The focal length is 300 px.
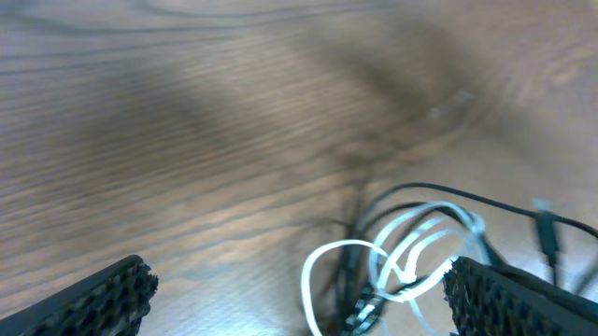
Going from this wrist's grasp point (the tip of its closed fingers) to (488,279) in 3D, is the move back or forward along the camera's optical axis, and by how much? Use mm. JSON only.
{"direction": "back", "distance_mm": 17}

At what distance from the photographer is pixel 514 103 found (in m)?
0.423

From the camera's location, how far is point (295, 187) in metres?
0.273

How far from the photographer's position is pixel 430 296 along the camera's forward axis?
0.961 feet

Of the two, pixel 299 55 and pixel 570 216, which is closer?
pixel 299 55

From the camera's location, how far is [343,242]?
0.275m

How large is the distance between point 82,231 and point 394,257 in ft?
0.847

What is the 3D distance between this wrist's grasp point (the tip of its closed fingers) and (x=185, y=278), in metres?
0.161

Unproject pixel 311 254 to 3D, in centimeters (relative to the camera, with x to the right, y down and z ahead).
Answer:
(0.9, 7.4, 26.2)

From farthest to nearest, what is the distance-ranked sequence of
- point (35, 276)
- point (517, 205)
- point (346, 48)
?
1. point (517, 205)
2. point (346, 48)
3. point (35, 276)

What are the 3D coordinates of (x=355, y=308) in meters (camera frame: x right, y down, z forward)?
(0.046, 0.119, 0.257)

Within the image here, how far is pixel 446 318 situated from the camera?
0.960 ft

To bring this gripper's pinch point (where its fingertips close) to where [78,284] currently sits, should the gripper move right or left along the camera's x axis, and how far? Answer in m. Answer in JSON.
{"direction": "left", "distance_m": 0.053}

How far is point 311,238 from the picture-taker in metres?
0.266

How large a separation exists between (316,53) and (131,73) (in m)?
0.177

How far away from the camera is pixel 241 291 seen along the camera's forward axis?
234 millimetres

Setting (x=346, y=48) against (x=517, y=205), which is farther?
(x=517, y=205)

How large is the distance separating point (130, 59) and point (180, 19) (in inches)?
2.43

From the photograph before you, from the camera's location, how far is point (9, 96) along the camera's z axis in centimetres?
21.4

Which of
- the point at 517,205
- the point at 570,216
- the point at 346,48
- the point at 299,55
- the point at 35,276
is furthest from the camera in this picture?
the point at 570,216

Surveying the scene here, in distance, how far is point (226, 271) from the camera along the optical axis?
0.234m

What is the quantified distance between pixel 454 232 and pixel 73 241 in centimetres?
34.2

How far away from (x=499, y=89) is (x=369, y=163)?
25.8 cm

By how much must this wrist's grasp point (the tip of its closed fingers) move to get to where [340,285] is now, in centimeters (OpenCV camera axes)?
(3.5, 6.8, 16.8)

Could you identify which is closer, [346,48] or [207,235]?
[207,235]

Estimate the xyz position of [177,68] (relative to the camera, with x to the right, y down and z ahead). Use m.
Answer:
(-0.108, -0.087, 0.263)

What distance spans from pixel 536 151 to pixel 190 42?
17.90 inches
